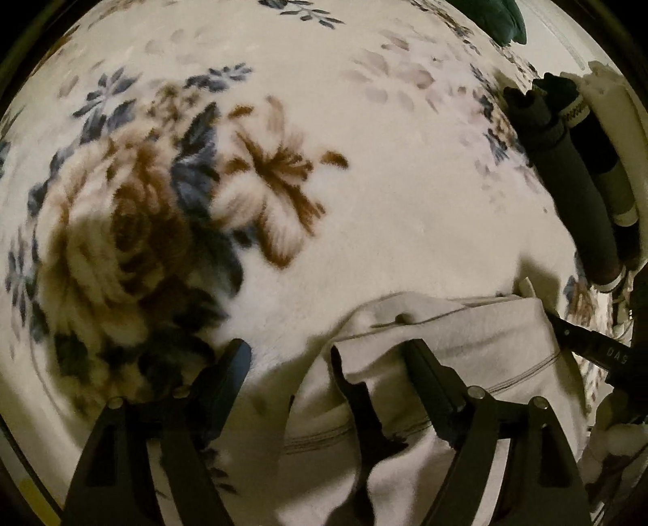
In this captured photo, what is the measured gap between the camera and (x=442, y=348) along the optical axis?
0.373 ft

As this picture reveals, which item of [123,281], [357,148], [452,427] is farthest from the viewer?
[357,148]

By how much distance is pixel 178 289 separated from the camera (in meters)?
0.100

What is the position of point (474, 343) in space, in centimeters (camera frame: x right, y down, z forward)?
(8.3, 4.2, 11.5)

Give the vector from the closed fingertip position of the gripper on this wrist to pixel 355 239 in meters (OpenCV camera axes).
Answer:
(0.016, -0.050, 0.001)

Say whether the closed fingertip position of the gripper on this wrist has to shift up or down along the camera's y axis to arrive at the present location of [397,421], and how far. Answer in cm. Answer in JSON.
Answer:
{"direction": "down", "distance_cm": 3.5}

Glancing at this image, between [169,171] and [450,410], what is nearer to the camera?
[450,410]

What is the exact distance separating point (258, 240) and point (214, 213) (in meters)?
0.026

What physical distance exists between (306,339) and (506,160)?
26.4 cm

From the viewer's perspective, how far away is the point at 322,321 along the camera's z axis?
0.395 feet

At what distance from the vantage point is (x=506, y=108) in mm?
221

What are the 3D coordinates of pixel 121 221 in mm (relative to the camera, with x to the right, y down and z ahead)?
(-103, -24, 91)

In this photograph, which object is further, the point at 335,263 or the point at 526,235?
the point at 526,235

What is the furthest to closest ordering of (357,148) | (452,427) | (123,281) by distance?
(357,148) > (123,281) > (452,427)

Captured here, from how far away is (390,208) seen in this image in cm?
14.1

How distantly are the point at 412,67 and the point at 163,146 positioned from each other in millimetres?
229

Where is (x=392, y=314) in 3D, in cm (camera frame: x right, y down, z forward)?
(3.4, 2.4, 12.0)

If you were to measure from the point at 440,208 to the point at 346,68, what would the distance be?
0.432 feet

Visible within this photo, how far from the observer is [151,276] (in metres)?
0.096

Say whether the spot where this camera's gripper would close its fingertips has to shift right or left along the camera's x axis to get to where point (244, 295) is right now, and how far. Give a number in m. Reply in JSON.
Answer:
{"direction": "left", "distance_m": 0.037}

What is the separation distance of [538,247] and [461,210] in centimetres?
12.8

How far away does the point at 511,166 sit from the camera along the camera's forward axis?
0.640 ft

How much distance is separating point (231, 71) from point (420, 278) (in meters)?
0.186

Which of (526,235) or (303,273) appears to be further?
(526,235)

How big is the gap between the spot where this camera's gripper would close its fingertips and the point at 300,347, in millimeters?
20

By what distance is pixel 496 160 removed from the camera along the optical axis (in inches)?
7.37

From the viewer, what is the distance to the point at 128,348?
86mm
